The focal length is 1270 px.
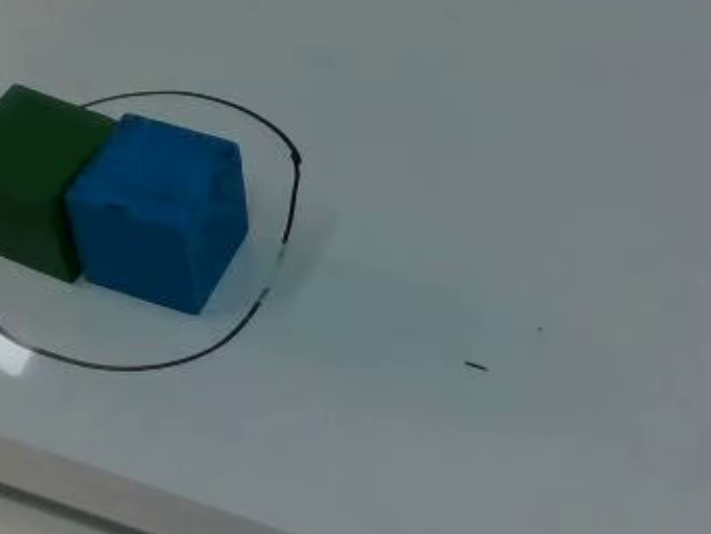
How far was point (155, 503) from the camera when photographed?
42.6 cm

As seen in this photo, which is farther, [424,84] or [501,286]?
[424,84]

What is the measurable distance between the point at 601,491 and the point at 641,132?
0.18 meters

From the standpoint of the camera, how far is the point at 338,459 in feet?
1.43

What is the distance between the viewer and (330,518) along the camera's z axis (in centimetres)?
42.1

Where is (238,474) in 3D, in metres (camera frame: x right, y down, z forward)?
(-0.040, 0.072, 0.433)

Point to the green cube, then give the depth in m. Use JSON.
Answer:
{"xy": [21, 172], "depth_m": 0.464}

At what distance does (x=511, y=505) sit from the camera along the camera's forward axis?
42.4cm

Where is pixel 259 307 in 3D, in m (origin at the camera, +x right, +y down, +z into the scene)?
(-0.037, 0.016, 0.483)

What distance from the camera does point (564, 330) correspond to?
1.556ft

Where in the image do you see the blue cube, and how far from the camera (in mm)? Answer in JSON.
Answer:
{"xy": [159, 215], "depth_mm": 447}

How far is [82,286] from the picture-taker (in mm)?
491

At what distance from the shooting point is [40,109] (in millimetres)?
487

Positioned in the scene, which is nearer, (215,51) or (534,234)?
(534,234)

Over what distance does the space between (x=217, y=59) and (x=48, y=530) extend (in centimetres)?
25.0

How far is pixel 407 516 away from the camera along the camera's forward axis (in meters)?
0.42

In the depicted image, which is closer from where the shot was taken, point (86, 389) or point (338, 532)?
point (338, 532)

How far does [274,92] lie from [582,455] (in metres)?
0.23

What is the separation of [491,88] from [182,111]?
0.448 ft
